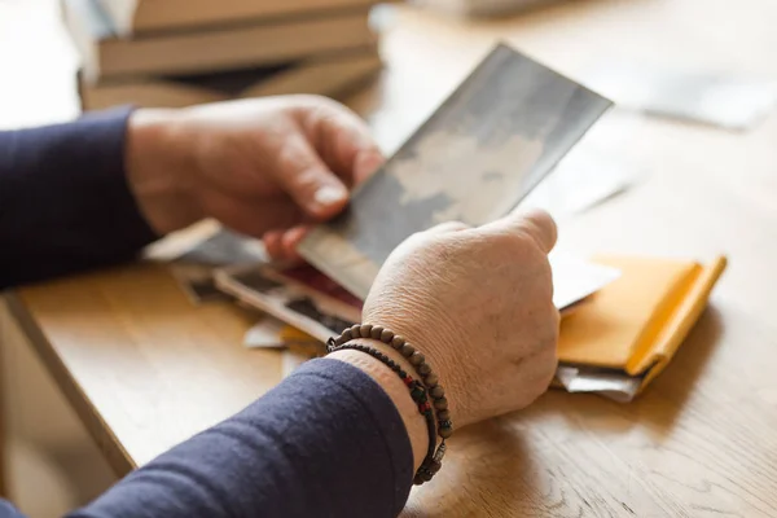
<question>Which of the blurred book at (236,83) and the yellow envelope is at the front, depth-wise? Use a full sentence.</question>
<answer>Between the blurred book at (236,83) and the yellow envelope, the one closer to the camera is the yellow envelope.</answer>
<question>Which one is farther, camera-wise: the spot at (702,144) or the spot at (703,13)? Use a full sentence.</question>
<answer>Seen from the camera, of the spot at (702,144) and the spot at (703,13) the further one is the spot at (703,13).</answer>
<question>Report the depth value at the spot at (354,263). Use a full sentence.</question>
<answer>Seen from the camera, the spot at (354,263) lies at a depth of 76 cm.</answer>
